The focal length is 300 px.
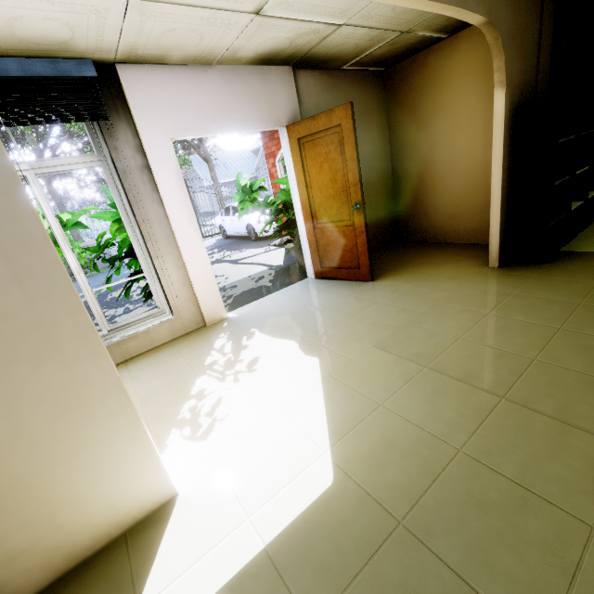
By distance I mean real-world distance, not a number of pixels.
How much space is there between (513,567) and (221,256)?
9.58 metres

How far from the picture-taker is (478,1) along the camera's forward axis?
239 centimetres

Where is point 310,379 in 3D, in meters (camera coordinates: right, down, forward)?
(0.11, 0.64, 2.32)

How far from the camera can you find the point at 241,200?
516cm

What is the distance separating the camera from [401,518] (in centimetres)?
130

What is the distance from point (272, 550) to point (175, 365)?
80.8 inches

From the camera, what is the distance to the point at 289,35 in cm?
295

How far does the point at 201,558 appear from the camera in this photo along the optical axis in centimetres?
131

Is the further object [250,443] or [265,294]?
[265,294]

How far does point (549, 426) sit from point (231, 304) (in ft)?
11.7

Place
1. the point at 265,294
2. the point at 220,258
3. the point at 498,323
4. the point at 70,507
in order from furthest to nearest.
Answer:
the point at 220,258 > the point at 265,294 > the point at 498,323 > the point at 70,507

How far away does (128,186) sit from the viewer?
300 cm

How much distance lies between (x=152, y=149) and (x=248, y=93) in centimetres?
135

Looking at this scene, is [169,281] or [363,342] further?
[169,281]

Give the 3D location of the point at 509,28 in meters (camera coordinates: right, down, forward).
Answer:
(1.95, -2.47, 2.73)

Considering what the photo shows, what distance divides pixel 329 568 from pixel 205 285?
2.98 meters

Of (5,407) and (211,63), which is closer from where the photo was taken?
(5,407)

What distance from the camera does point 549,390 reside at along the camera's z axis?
1.77 metres

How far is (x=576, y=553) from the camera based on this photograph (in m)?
1.08

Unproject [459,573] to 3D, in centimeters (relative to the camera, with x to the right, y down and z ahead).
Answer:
(60, 102, 109)

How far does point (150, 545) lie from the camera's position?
1.41m

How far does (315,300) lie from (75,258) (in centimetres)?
258

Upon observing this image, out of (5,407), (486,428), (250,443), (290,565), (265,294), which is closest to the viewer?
(5,407)
